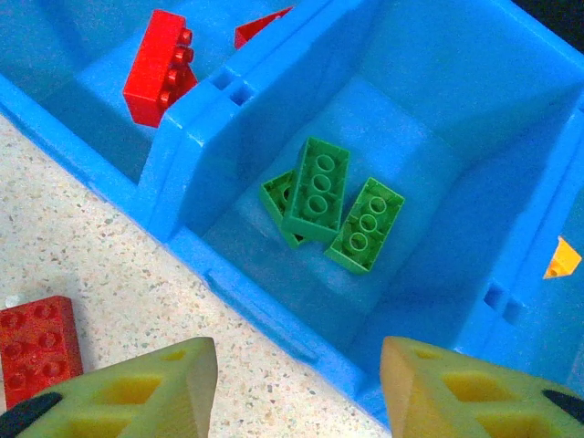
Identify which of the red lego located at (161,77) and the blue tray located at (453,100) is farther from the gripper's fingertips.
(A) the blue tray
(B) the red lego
A
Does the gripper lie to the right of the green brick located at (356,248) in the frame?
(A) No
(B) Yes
A
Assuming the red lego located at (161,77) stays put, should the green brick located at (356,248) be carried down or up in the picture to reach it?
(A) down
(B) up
B
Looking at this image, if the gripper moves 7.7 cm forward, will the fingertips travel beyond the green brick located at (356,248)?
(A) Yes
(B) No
B
